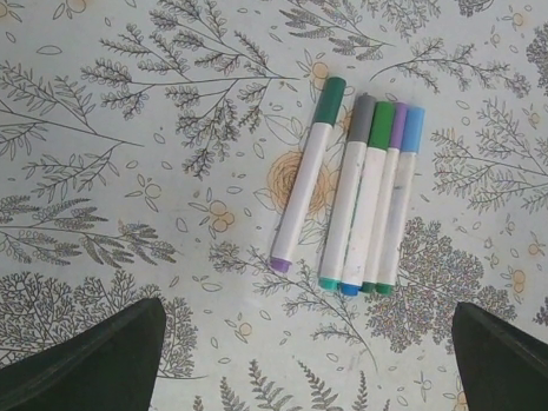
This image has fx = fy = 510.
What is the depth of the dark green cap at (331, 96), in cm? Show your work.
Actual size ≈ 3.0 cm
Endpoints: (323, 123), (337, 77)
Apparent size = sqrt((337 - 323)^2 + (123 - 77)^2) = 48 px
Depth = focal length * actual size / apparent size = 510 * 3.0 / 48 = 31.9 cm
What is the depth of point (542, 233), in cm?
37.6
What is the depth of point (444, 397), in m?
0.35
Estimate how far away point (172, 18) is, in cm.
28.2
